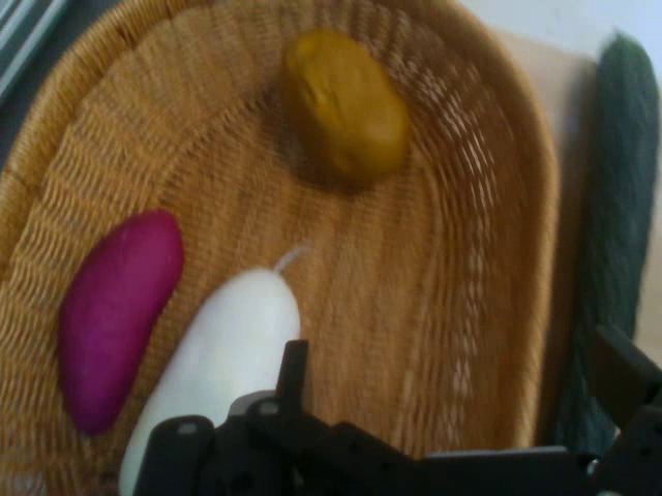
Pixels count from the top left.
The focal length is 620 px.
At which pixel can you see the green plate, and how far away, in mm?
I don't see any green plate in this image.

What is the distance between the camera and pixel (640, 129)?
Somewhere near 344 mm.

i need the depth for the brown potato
Close to 335 mm.

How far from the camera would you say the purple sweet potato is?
It's roughly 306 mm from the lens.

